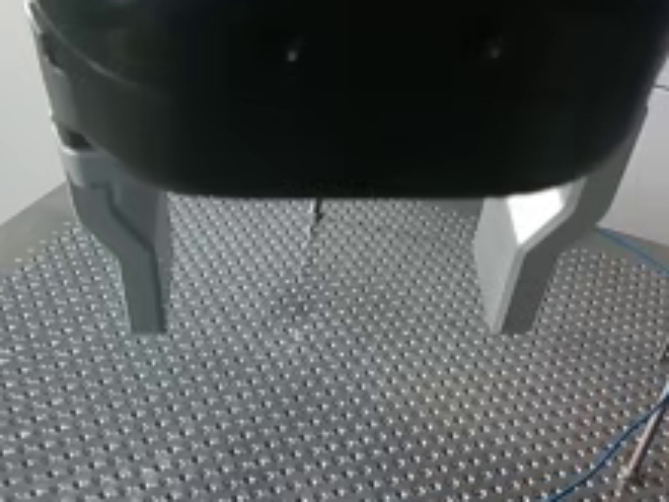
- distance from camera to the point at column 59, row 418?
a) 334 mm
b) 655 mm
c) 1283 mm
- b)
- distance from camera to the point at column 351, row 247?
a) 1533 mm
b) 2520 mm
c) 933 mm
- c)
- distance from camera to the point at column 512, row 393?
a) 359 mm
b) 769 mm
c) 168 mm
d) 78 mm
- b)
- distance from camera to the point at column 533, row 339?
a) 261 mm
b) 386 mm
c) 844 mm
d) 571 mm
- c)
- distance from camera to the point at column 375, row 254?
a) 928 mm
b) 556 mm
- a)
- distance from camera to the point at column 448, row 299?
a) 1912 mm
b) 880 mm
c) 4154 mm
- b)
